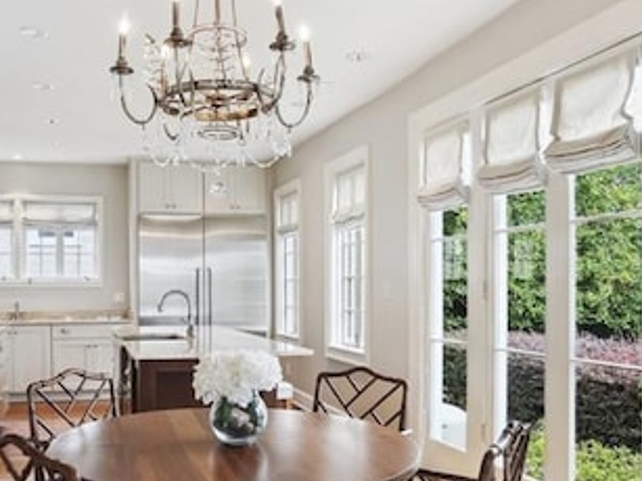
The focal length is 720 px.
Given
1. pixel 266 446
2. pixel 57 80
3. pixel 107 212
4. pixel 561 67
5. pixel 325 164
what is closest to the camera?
pixel 266 446

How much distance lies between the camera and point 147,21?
3777mm

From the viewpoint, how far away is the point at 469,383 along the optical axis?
13.6 ft

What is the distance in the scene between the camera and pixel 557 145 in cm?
338

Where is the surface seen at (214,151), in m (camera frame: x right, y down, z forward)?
(-1.08, -0.88, 7.19)

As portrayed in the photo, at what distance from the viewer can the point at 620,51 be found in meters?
3.08

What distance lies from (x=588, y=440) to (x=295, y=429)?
1.44 metres

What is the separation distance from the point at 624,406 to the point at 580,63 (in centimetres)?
147

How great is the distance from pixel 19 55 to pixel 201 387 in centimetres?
291

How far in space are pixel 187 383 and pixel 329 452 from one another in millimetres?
1956

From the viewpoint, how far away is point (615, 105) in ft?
10.0

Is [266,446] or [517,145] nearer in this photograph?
[266,446]

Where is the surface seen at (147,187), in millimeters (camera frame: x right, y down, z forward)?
(-1837, -557, 7498)

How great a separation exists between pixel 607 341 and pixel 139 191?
540 cm

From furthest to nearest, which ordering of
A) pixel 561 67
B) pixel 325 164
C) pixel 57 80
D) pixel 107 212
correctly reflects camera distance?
pixel 107 212 → pixel 325 164 → pixel 57 80 → pixel 561 67

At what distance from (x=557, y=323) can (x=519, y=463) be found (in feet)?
5.14

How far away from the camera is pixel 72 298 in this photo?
25.3 feet

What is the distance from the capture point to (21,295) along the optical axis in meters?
7.55

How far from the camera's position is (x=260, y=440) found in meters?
2.37

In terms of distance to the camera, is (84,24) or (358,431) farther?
(84,24)

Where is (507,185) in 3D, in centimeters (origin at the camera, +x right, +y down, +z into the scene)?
(92, -27, 376)

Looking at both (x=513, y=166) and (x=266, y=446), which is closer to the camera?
(x=266, y=446)

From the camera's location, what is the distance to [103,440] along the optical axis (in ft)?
7.52
